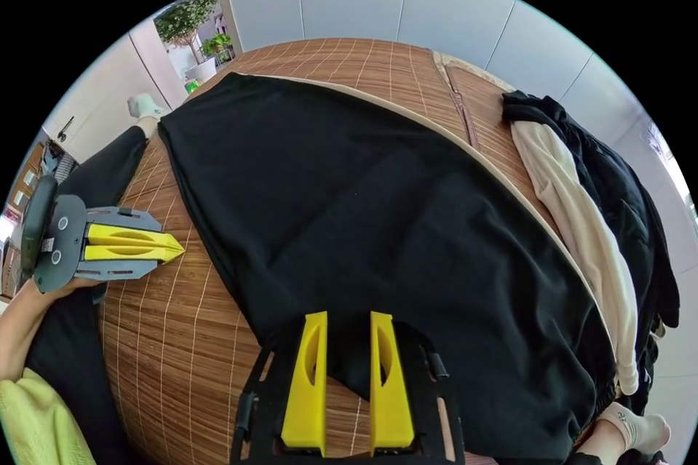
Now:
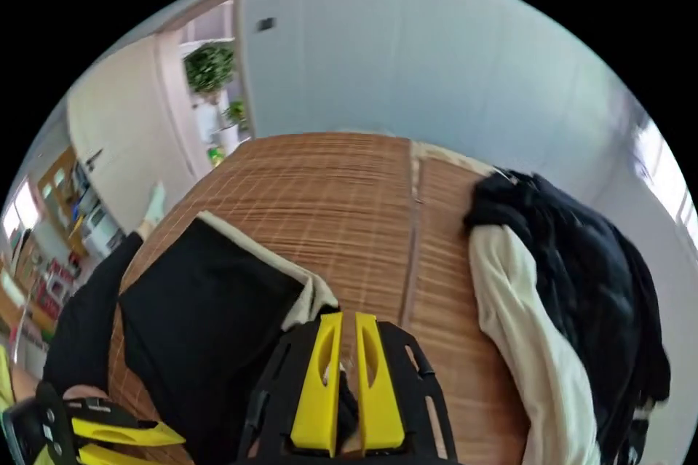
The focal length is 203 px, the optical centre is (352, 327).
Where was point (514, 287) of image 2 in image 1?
[562, 167]
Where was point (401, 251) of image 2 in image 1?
[455, 121]
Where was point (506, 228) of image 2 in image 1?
[544, 125]
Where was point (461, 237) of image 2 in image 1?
[503, 126]
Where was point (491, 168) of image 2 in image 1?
[512, 87]
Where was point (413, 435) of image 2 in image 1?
on the gripper
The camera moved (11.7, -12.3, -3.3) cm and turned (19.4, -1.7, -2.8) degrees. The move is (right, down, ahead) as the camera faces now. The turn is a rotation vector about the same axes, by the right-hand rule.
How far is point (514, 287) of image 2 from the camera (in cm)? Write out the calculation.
Match in image 1: (562, 167)
Lens distortion: too large to triangulate
Depth ~ 25.2 cm
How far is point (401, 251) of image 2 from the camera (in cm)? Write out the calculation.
Match in image 1: (455, 121)
Lens distortion: too large to triangulate
Depth ~ 35.2 cm
